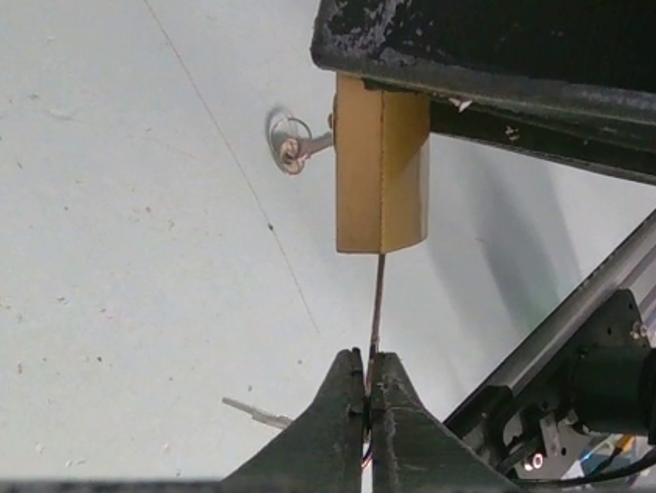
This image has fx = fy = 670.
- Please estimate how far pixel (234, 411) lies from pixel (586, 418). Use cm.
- 26.8 cm
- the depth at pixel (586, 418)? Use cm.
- 45.9 cm
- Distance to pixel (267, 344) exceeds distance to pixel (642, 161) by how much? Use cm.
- 18.5 cm
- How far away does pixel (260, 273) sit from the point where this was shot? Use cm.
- 34.5 cm
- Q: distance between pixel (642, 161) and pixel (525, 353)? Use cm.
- 32.2 cm
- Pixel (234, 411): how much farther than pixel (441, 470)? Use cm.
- 24.7 cm
